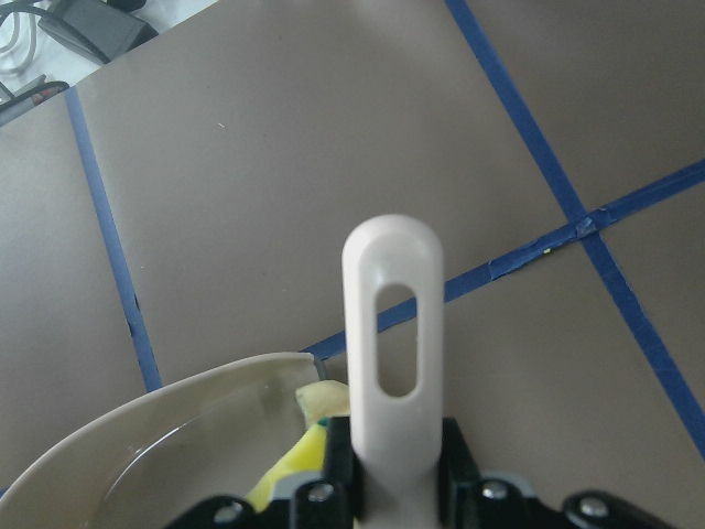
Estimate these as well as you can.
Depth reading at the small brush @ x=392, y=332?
26.4 centimetres.
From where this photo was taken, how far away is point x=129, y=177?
32.3 centimetres.
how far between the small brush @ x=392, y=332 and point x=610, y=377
10.4 centimetres.
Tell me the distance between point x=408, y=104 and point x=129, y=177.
18.0 centimetres.
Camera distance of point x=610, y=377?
23.7 centimetres.
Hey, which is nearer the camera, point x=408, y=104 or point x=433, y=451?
Point x=433, y=451.
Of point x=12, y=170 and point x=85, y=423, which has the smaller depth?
Point x=85, y=423.
